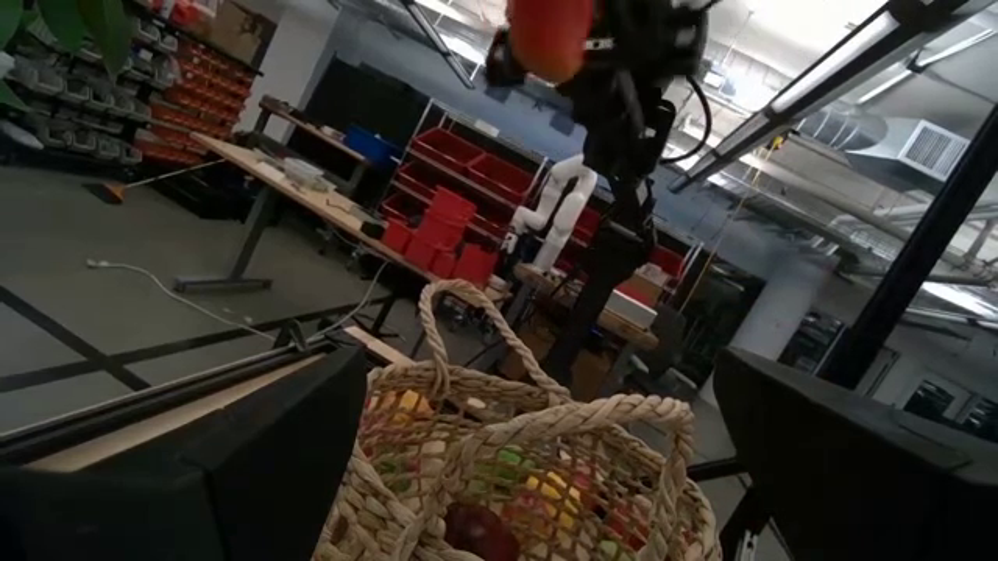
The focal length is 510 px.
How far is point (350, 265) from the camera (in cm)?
445.9
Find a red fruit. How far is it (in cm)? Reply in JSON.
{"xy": [549, 22], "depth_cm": 38.2}
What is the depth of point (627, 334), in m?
2.33
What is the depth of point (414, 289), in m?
2.67
